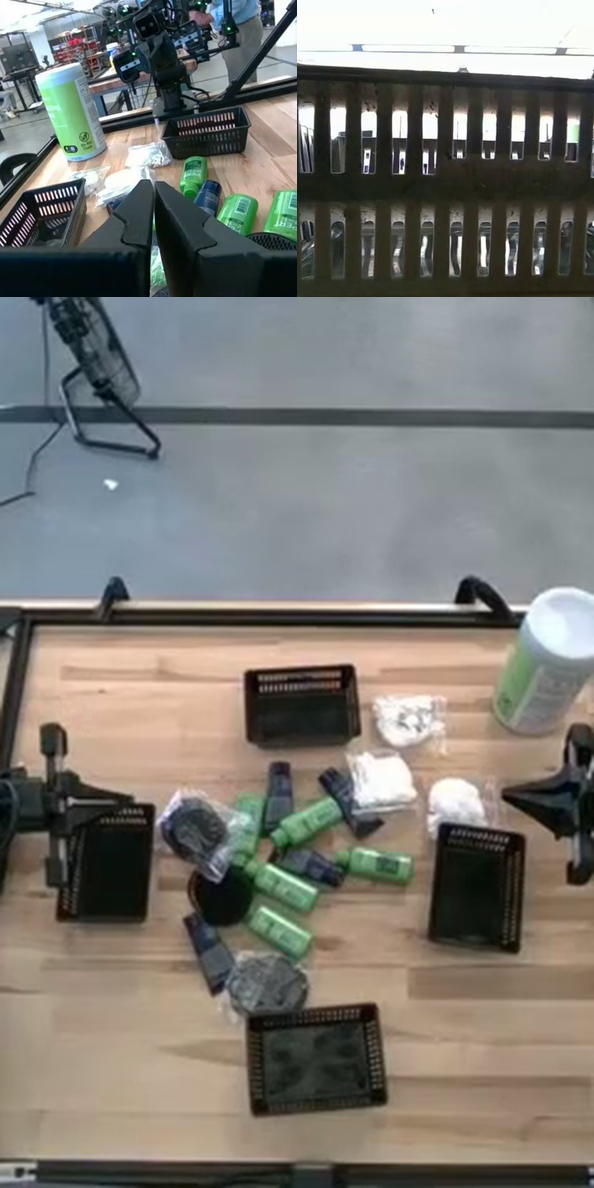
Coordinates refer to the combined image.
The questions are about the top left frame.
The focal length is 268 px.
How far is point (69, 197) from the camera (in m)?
0.43
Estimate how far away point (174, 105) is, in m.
0.73
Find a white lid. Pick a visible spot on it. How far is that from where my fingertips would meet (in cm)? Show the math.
Where the fingertips would meet: pixel (152, 197), depth ≈ 11.0 cm
White lid: pixel (59, 74), depth ≈ 56.7 cm
Forward = object depth - fingertip depth = 56.7 - 11.0 = 45.7 cm
Right of the fingertips ≈ -15.3 cm
Down from the fingertips ≈ -18.1 cm
Distance = √(forward² + right² + down²) = √(45.7² + (-15.3)² + (-18.1)²) = 51.5 cm
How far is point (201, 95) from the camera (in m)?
0.79
